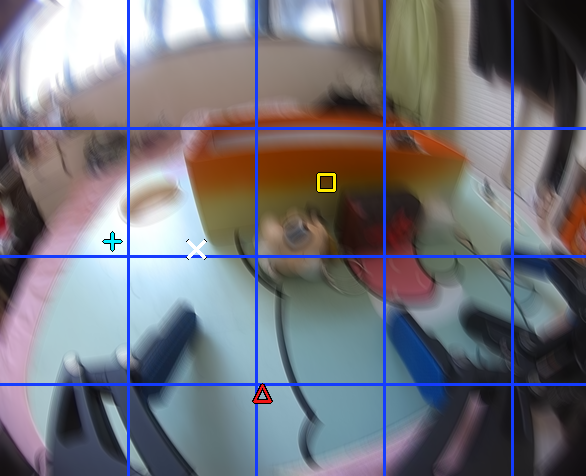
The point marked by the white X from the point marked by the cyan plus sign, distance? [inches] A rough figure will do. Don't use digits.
Four inches.
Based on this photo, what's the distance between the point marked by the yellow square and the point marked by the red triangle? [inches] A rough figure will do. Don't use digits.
Five inches.
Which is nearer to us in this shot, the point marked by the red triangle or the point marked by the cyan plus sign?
The point marked by the red triangle.
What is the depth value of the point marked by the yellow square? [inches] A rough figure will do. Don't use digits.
Six inches.
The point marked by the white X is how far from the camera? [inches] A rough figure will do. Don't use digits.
Six inches.
